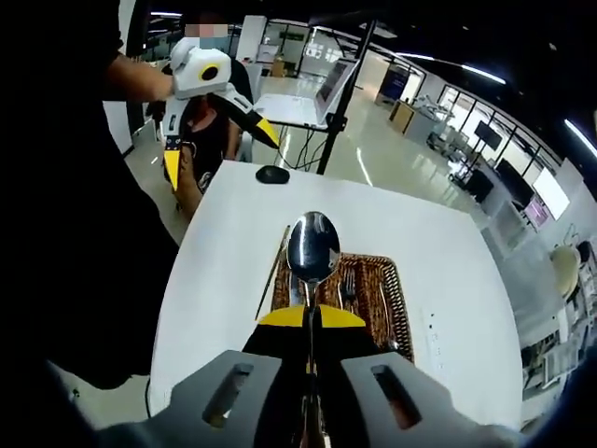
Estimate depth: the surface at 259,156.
The surface at 259,156 sits about 2.13 meters away.
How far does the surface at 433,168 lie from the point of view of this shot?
Roughly 3.44 meters.
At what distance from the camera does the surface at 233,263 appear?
Somewhere near 0.37 meters.
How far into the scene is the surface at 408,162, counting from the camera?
The surface at 408,162 sits about 3.16 meters away.
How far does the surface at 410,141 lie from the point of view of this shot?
It's 4.15 meters away.
